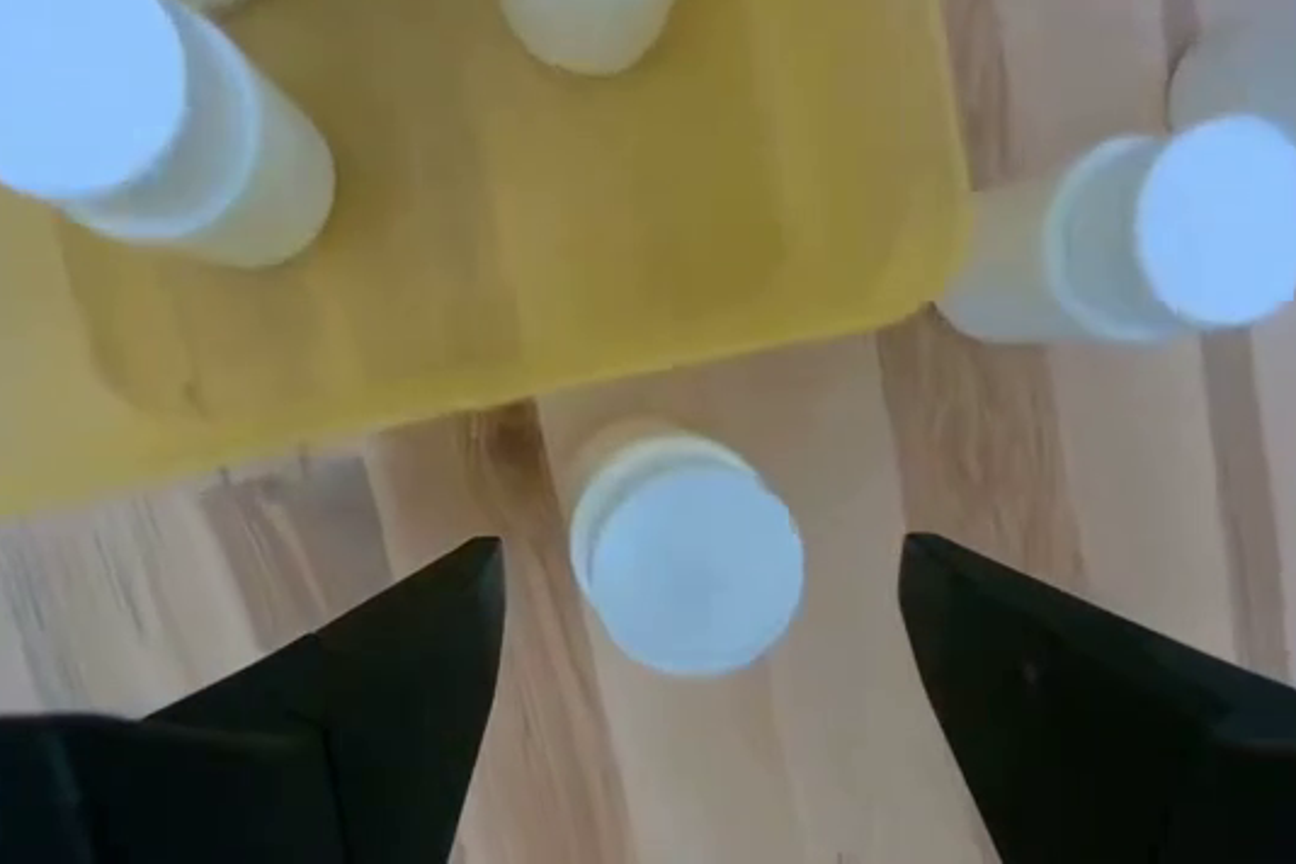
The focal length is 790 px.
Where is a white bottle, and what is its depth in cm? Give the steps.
Position in the image: (588, 30)
Opposite edges: (515, 32), (661, 32)
Size in pixels = 661 − 515 = 146 px
Actual size ≈ 3.2 cm
Distance = focal length × actual size ÷ size in pixels = 790 × 3.2 ÷ 146 = 17.3 cm
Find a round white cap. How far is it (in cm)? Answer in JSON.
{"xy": [47, 64], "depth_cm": 10.9}
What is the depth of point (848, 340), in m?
0.20
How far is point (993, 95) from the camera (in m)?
0.20
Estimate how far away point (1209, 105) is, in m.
0.19
